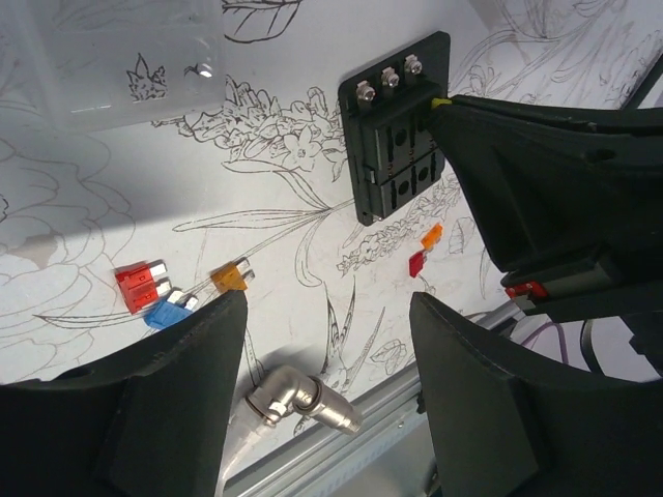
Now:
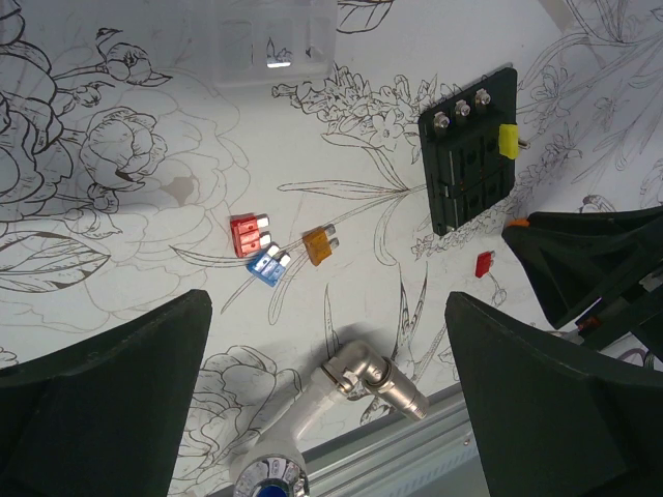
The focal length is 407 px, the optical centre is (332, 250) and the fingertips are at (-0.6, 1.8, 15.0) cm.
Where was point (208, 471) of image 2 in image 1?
out of view
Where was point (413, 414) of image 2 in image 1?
[347, 429]
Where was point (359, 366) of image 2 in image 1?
[287, 393]
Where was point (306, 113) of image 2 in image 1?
[199, 141]
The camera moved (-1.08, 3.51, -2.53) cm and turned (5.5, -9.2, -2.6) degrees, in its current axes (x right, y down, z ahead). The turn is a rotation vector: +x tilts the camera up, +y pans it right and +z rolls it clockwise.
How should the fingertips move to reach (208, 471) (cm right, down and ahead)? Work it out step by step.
In image 1: out of view, so can't triangulate
Depth ~ 26.8 cm
Right of the camera ~ -8.2 cm
Down from the camera ~ 14.8 cm
Offset = (right, down, depth) - fingertips = (-8.2, 14.8, 26.8) - (-0.6, 1.8, 15.0) = (-7.6, 13.0, 11.8) cm
Is that point where the fingertips would close? no
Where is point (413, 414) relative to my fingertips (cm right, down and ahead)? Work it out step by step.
In image 1: (347, 429)
Lens distortion: small
Corrected for the turn = (347, 429) rotated by (-5.5, 9.2, 2.6) degrees = (406, 484)
Parallax in y = 484 - 414 = 70 px
Pixels from centre = 484 - 250 = 234 px
Depth = (focal length * move down - pixels from centre * move ahead) / parallax = (407 * 3.51 - 234 * (-2.53)) / 70 = (1428.57 - (-592.02)) / 70 = 2020.59 / 70 = 28.9 cm
Right of the camera ~ 5.8 cm
Down from the camera ~ 11.8 cm
Offset = (right, down, depth) - fingertips = (5.8, 11.8, 28.9) - (-0.6, 1.8, 15.0) = (6.4, 10.0, 13.9) cm
Is that point where the fingertips would close? no
